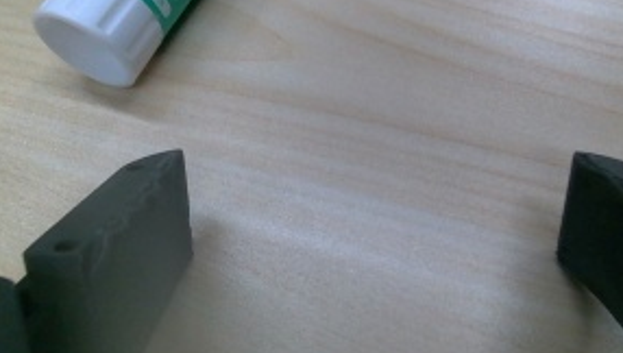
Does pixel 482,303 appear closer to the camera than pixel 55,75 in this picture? yep
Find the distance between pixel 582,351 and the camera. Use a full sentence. Measured from the camera, pixel 582,351 is 9.6 centimetres away.
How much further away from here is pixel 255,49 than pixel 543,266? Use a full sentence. With pixel 543,266 set to zero depth, pixel 255,49 sits at 2.9 centimetres.
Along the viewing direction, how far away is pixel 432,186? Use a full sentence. From the lens, pixel 432,186 is about 11.3 centimetres away.
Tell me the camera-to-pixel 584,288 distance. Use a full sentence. The z-distance from the camera to pixel 584,288 is 10.1 centimetres.
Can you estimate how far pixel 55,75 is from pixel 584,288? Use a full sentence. The vector from pixel 584,288 to pixel 55,75 has a length of 14.3 centimetres.
